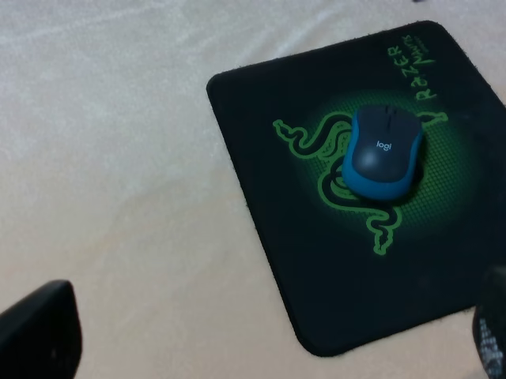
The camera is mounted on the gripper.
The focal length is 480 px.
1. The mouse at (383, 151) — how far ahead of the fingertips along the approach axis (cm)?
24.8 centimetres
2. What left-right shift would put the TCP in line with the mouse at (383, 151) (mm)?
right by 95 millimetres
